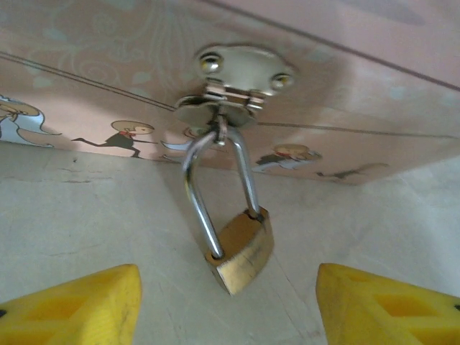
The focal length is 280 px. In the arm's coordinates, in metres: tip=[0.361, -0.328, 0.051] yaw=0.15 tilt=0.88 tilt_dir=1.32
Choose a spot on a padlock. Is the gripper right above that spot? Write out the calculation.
Padlock: pixel (241, 248)
Spot straight below the gripper: (214, 279)
Offset right in the image ~ 0.007 m
Offset up in the image ~ 0.011 m
Image right, in the arm's axes = (cos(yaw), sin(yaw)) = (cos(0.15), sin(0.15)) = (0.989, 0.149)
Image up, in the arm's axes = (-sin(yaw), cos(yaw)) = (-0.149, 0.989)
Move = offset right * image right + offset up * image up = 0.007 * (0.989, 0.149) + 0.011 * (-0.149, 0.989) = (0.005, 0.012) m
New position = tip + move = (0.361, -0.328) + (0.005, 0.012) = (0.366, -0.316) m
Length of the move = sqrt(0.005**2 + 0.012**2) = 0.013 m
Lined up (within 0.02 m)? 0.013 < 0.02, so yes
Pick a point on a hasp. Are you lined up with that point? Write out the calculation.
Hasp: pixel (230, 82)
Spot straight below the gripper: (214, 279)
Offset right in the image ~ -0.019 m, ignoring height (the point only appears right of the landing spot because of the viewpoint)
Offset up in the image ~ 0.043 m
Image right, in the arm's axes = (cos(yaw), sin(yaw)) = (cos(0.15), sin(0.15)) = (0.989, 0.149)
Image up, in the arm's axes = (-sin(yaw), cos(yaw)) = (-0.149, 0.989)
Move = offset right * image right + offset up * image up = -0.019 * (0.989, 0.149) + 0.043 * (-0.149, 0.989) = (-0.025, 0.040) m
New position = tip + move = (0.361, -0.328) + (-0.025, 0.040) = (0.336, -0.288) m
Length of the move = sqrt((-0.025)**2 + 0.040**2) = 0.047 m
Lined up (within 0.02 m)? 0.047 >= 0.02, so no
